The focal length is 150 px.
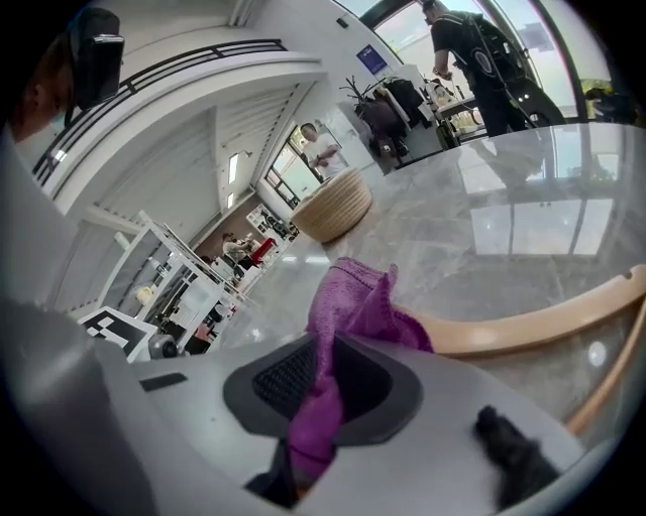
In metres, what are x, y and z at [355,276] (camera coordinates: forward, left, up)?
(0.119, -0.022, -0.015)

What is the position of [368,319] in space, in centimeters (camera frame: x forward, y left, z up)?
(9.6, -2.7, -4.2)

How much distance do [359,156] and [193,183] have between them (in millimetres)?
3262

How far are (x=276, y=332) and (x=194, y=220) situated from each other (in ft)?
16.591

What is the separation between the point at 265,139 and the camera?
3.263 m

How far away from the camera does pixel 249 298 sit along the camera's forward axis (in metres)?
0.428

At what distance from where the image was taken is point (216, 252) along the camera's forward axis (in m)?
4.217

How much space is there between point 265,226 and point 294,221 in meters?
4.994

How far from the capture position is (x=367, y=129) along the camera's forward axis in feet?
6.673

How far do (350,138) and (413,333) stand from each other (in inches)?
113.73

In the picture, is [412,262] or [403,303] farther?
[412,262]

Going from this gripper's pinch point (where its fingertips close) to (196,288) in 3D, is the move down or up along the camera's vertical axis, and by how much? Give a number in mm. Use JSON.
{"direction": "down", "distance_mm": 270}

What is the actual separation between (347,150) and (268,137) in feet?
8.163

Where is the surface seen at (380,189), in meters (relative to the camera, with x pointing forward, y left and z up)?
(0.364, -0.134, 0.174)

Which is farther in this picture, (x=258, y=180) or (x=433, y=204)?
(x=258, y=180)

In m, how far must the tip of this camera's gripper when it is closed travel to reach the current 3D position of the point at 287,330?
0.120

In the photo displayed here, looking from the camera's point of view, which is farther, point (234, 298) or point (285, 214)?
point (285, 214)

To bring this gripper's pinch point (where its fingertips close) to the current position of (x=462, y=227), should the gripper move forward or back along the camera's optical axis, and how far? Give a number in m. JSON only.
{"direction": "forward", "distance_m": 0.022}

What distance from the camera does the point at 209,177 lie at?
8.648 ft

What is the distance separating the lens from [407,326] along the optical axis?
9.2 centimetres

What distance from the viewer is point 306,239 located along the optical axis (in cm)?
46.8

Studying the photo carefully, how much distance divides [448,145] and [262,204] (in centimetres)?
508.1

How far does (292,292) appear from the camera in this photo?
10.80 inches

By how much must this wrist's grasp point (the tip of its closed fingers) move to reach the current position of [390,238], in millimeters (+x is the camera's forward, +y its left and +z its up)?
(94, -93, 79)

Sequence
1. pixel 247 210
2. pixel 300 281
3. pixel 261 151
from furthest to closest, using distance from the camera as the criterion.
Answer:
pixel 247 210 → pixel 261 151 → pixel 300 281

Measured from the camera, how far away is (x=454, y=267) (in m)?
0.110

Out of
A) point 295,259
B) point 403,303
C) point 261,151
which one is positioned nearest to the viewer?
point 403,303
